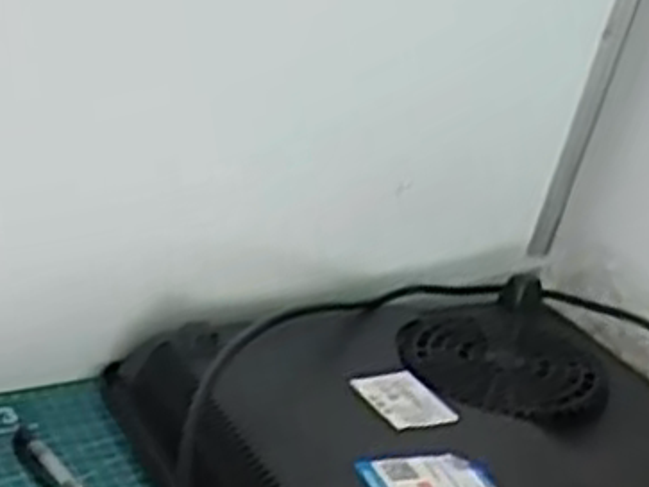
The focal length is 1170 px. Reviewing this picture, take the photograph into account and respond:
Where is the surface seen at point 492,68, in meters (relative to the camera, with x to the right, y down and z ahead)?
(0.103, -0.109, 0.771)

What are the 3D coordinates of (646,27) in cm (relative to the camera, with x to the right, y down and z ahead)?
(21.2, -14.3, 84.0)

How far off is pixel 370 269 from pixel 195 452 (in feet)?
0.881

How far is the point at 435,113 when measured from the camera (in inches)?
30.18

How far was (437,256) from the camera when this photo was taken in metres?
0.871

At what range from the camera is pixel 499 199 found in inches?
34.06

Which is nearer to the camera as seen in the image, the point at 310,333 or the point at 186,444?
the point at 186,444

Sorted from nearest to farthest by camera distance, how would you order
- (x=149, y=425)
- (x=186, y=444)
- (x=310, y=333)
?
(x=186, y=444) < (x=149, y=425) < (x=310, y=333)

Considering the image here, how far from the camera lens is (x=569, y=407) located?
715 mm

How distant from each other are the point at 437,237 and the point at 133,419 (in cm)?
27.2

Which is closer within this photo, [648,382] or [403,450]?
[403,450]

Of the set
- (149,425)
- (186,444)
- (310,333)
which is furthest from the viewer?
(310,333)

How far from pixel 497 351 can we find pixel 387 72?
0.190m

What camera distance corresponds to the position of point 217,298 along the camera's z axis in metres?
0.796

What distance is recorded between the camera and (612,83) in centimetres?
85.3

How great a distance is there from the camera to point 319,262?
811 millimetres

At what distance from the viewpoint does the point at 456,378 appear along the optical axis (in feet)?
2.453

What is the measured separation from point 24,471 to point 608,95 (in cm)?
47.9

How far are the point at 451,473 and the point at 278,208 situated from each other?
210 millimetres

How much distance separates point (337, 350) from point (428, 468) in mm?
133

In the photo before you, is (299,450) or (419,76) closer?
(299,450)

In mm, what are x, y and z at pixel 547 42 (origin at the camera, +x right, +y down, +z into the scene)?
(140, -128, 792)

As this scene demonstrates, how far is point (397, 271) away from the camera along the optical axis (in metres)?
0.860
